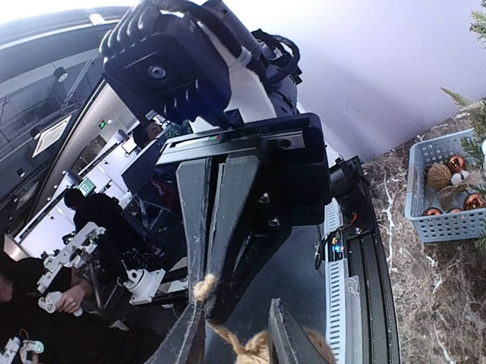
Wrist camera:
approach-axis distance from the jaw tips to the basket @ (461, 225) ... 7.2 in
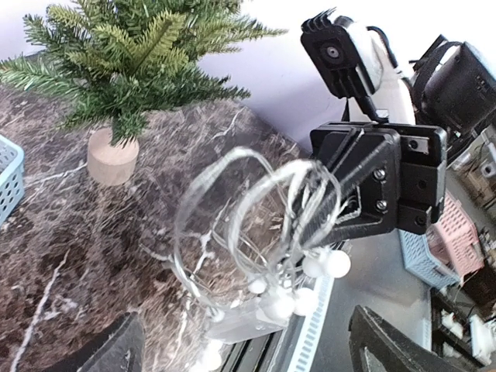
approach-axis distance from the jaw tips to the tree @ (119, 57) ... 6.3 in
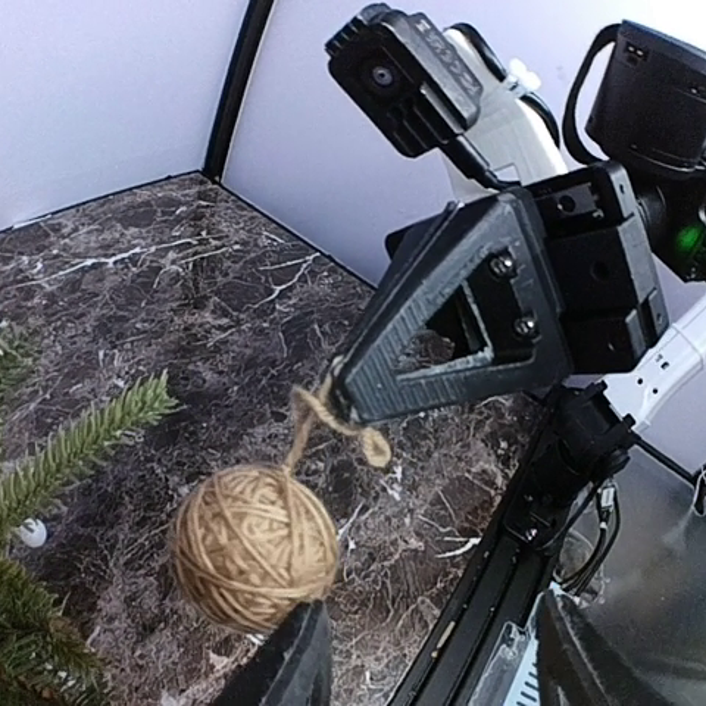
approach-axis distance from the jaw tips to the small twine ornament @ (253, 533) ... 1.3 in
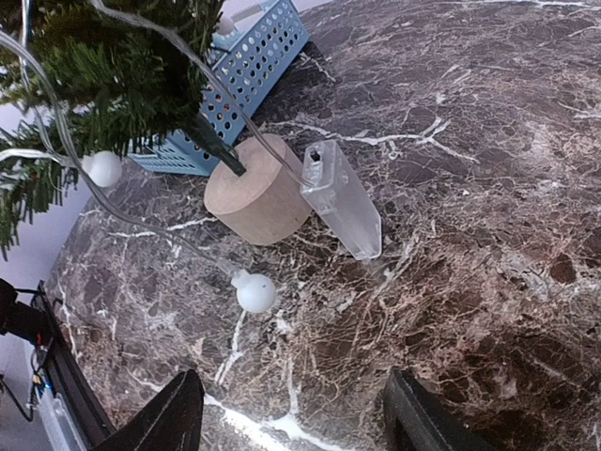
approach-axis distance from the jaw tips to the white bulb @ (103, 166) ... 2.1 in
